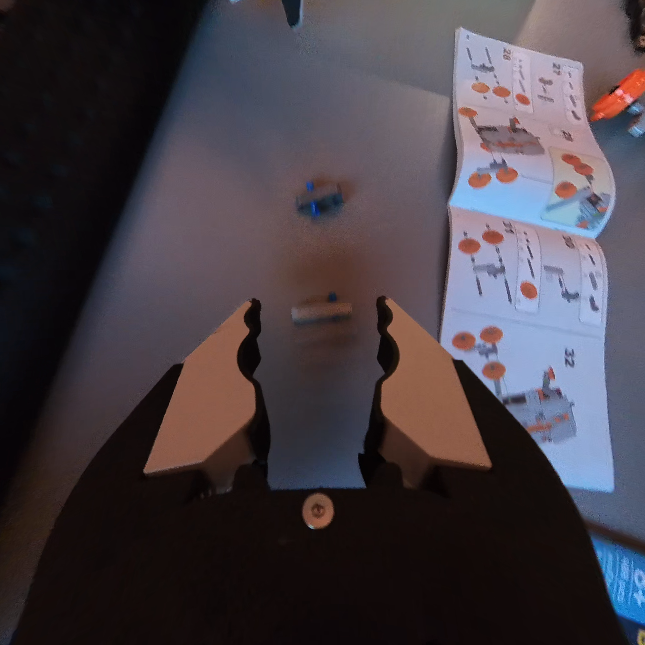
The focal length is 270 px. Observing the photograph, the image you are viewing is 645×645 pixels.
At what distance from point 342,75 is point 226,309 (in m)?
0.21

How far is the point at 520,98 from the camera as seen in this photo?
0.23m

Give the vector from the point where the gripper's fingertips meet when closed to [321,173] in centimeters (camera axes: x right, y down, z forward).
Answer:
(0.1, -9.6, 4.4)

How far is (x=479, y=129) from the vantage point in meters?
0.21

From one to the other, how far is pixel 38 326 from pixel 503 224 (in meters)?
0.30

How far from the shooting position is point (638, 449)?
0.18 meters

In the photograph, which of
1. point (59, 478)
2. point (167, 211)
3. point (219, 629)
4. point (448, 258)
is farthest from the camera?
point (448, 258)

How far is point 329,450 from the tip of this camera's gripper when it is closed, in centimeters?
8.9

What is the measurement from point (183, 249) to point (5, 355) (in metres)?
0.10

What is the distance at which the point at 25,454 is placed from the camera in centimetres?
13.9

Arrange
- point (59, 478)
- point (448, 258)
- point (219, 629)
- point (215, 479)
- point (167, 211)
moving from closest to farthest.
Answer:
point (219, 629), point (215, 479), point (59, 478), point (167, 211), point (448, 258)

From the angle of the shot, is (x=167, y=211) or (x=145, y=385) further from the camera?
(x=167, y=211)

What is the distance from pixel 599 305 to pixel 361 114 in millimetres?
229

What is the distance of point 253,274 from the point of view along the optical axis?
0.575ft

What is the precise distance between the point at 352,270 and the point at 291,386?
0.284 ft

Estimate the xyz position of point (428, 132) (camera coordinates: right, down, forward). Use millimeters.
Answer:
(85, -153, 217)

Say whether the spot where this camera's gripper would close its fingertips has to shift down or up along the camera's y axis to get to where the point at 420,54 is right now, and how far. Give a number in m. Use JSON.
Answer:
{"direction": "up", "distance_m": 0.218}

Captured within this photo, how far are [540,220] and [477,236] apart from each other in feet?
0.20

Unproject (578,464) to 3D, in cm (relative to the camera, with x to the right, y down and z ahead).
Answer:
(16.6, 9.2, 17.6)

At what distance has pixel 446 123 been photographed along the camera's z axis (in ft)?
0.73

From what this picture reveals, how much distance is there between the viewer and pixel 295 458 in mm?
156

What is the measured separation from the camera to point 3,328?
13.2 cm

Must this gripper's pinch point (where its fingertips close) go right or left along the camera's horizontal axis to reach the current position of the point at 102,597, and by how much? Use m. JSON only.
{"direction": "left", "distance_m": 0.031}

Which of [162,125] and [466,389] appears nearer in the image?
[466,389]

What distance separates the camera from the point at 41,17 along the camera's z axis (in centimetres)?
16.9

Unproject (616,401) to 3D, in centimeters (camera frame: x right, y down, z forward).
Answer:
(20.7, 5.5, 19.0)
